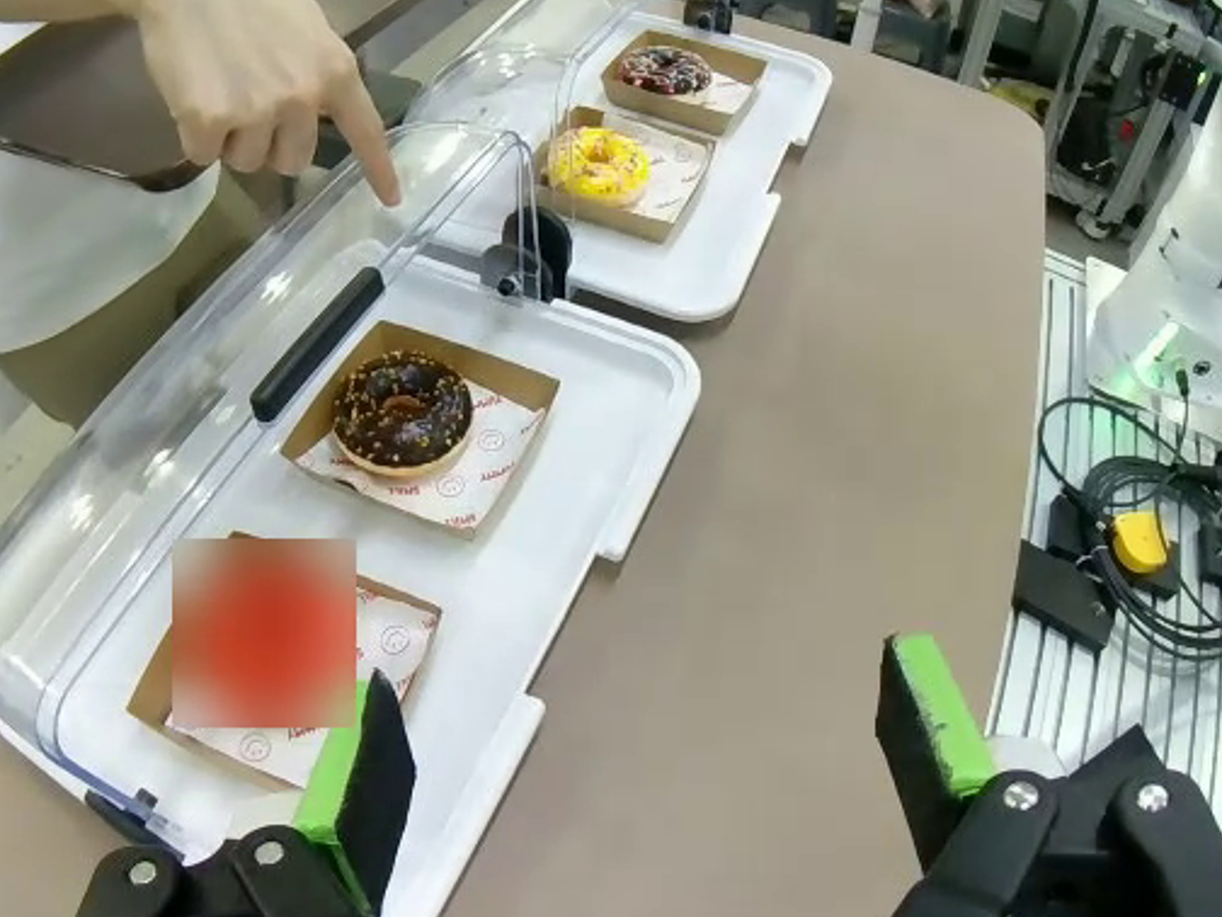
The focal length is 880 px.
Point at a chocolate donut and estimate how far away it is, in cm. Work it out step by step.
Location: (401, 411)
Edges: (333, 409), (474, 409)
Span in the image = 474 - 333 = 141 px
Physical span: about 9.3 cm
Depth = focal length * physical span / span in the image = 880 * 9.3 / 141 = 58.0 cm
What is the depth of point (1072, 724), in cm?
61.7
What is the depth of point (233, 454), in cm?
35.3
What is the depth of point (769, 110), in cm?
84.9
